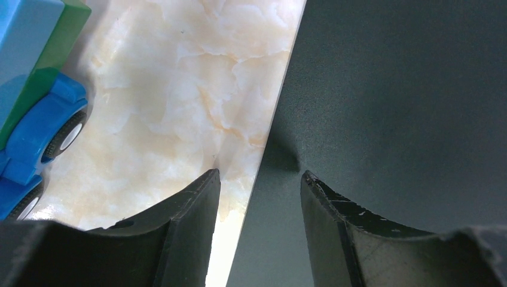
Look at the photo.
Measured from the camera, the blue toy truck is 0.102m away.
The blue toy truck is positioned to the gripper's left.
